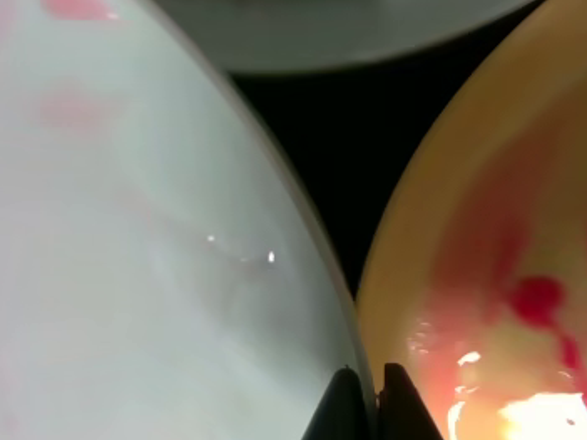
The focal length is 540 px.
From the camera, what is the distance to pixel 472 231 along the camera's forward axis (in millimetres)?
102

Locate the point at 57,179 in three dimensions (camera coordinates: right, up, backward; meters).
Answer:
(-0.047, 0.008, -0.115)

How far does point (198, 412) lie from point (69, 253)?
43 mm

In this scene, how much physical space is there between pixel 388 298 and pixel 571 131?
0.157 feet

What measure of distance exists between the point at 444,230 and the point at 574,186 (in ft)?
0.083

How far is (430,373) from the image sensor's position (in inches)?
4.34

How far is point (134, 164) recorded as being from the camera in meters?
0.108

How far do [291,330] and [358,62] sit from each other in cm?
5.5

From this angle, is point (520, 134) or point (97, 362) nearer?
point (520, 134)

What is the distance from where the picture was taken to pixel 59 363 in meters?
0.126

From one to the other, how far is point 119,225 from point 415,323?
6.3 centimetres

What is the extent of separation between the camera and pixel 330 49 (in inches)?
4.31

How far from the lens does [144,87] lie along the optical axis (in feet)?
0.338

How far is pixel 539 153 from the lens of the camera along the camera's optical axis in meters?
0.095

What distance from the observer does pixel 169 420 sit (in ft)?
0.398

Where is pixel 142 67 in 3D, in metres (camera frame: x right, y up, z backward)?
(-0.027, 0.028, -0.102)

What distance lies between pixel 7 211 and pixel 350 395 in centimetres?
8.4

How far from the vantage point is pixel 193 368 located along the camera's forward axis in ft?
0.381

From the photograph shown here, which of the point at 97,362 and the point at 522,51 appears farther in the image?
the point at 97,362

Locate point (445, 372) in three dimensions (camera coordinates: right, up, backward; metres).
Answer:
(0.032, -0.031, -0.110)
